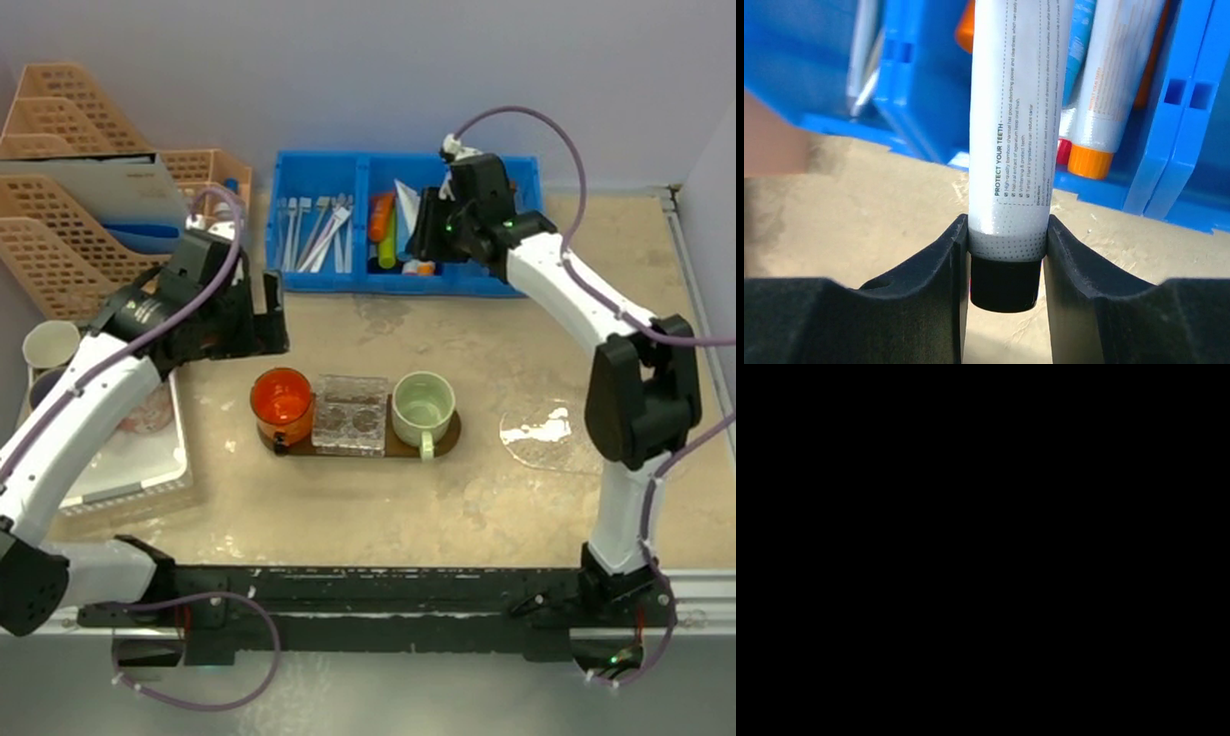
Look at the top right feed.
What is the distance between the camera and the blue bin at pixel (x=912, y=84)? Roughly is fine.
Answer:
19 centimetres
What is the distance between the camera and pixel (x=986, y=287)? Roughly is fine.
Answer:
13 centimetres
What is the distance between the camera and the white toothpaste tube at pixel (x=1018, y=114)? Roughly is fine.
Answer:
12 centimetres
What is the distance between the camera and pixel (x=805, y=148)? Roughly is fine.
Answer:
38 centimetres
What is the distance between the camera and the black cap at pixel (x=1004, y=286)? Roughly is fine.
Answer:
12 centimetres
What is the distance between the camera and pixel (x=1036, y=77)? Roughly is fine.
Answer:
12 centimetres
